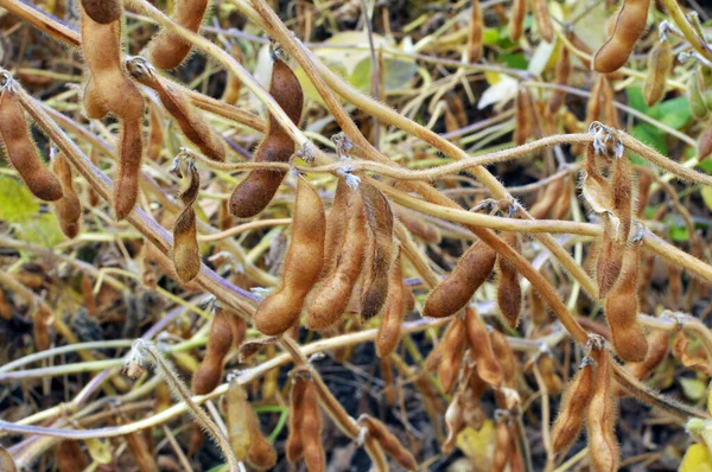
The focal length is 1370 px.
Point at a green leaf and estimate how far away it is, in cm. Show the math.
Position in the image: (389, 77)
Opposite edges: (349, 80), (417, 70)
Apparent span = sqrt((417 - 349)^2 + (80 - 70)^2) = 69 px
Physical span ≈ 3.1 cm
Depth = focal length * physical span / apparent span = 1370 * 3.1 / 69 = 61.6 cm
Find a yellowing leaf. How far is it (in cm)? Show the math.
Position in the image: (350, 52)
Opposite edges: (317, 55), (387, 39)
Apparent span = sqrt((387 - 317)^2 + (55 - 39)^2) = 72 px
Physical span ≈ 3.3 cm
Depth = focal length * physical span / apparent span = 1370 * 3.3 / 72 = 62.8 cm
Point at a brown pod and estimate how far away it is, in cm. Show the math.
Position in the image: (271, 146)
Opposite edges: (248, 217), (293, 72)
Apparent span = sqrt((293 - 248)^2 + (217 - 72)^2) = 152 px
Physical span ≈ 4.3 cm
Depth = focal length * physical span / apparent span = 1370 * 4.3 / 152 = 38.8 cm
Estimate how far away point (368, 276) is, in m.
0.371
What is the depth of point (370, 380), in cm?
59.7
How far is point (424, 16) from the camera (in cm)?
69.8
